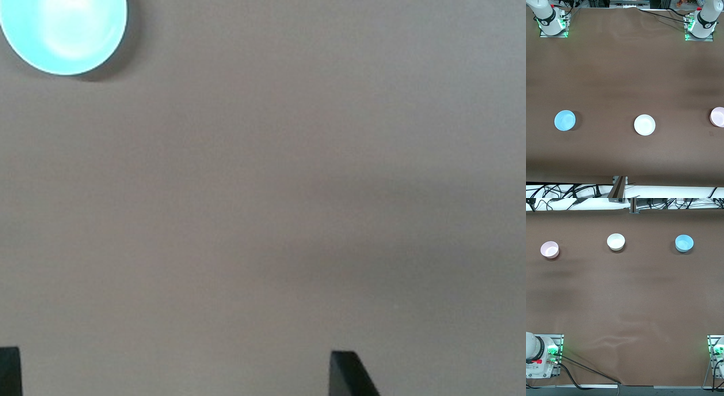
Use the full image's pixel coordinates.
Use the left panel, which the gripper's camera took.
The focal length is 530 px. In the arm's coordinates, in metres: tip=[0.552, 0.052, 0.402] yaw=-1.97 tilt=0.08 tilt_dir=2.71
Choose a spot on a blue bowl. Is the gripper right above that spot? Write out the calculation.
Blue bowl: pixel (62, 8)
Spot straight below the gripper: (201, 154)
Offset right in the image ≈ -0.137 m
Offset up in the image ≈ 0.150 m
Image right, in the arm's axes = (cos(yaw), sin(yaw)) = (cos(-1.97), sin(-1.97)) = (-0.389, -0.921)
Image up, in the arm's axes = (-sin(yaw), cos(yaw)) = (0.921, -0.389)
Move = offset right × image right + offset up × image up = -0.137 × (-0.389, -0.921) + 0.150 × (0.921, -0.389) = (0.191, 0.068) m
New position = tip + move = (0.552, 0.052) + (0.191, 0.068) = (0.743, 0.120) m
Length of the move = √(0.191² + 0.068²) = 0.203 m
Lined up (within 0.02 m)? 0.203 ≥ 0.02, so no
